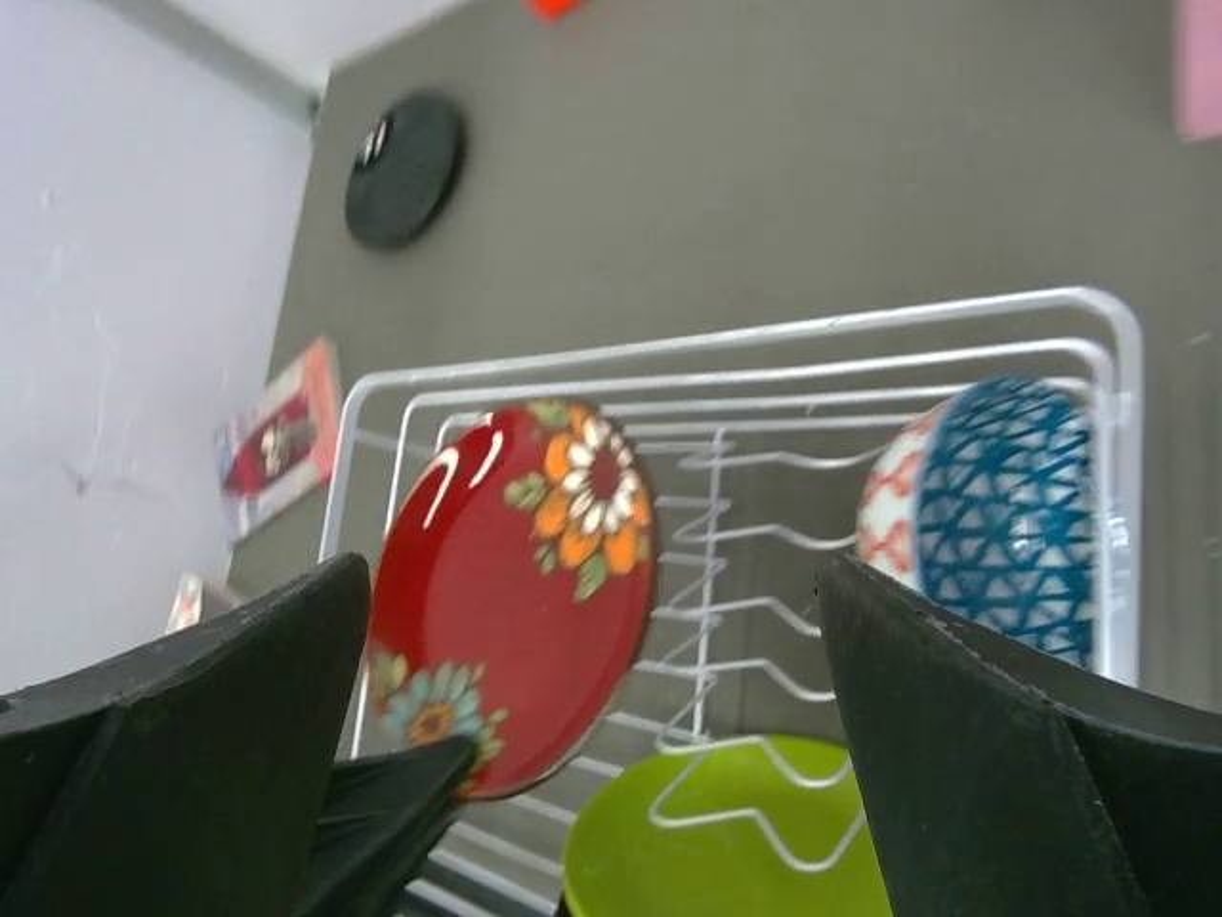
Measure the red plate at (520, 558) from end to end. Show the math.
Physical size ≈ 14.2 cm
Edges: (433, 740), (605, 421)
Size in the image = √((605 - 433)² + (740 - 421)²) = 362 px
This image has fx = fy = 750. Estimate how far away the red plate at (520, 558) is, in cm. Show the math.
Distance = focal length · physical size / size in the image = 750 · 14.2 / 362 = 29.4 cm
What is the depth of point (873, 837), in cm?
11.9
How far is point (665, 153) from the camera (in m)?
0.499
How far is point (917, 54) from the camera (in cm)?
40.5
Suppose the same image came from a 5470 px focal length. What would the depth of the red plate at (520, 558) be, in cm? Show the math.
Distance = focal length · physical size / size in the image = 5470 · 14.2 / 362 = 214.6 cm
